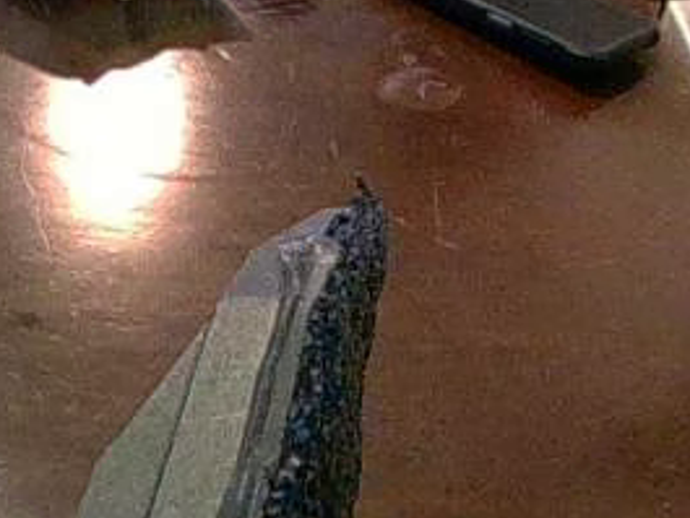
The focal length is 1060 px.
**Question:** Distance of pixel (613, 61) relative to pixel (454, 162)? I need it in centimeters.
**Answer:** Around 13.2 centimeters.

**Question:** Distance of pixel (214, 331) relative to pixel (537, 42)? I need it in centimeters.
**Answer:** Around 44.0 centimeters.

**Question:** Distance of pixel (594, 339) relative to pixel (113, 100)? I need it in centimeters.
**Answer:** Around 20.2 centimeters.

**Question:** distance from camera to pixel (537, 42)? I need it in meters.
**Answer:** Around 0.502 meters.

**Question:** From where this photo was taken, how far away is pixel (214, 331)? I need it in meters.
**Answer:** That's 0.090 meters.

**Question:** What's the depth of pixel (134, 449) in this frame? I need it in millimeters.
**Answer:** Pixel (134, 449) sits about 82 millimeters away.

